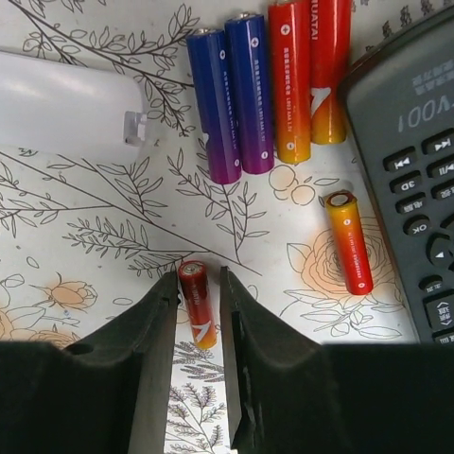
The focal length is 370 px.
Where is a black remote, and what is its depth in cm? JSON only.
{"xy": [438, 170], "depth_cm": 9.5}
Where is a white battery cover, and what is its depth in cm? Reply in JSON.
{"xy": [36, 99], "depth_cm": 11.0}
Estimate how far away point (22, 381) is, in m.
0.03
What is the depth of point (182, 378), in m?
0.19
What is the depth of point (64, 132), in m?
0.11
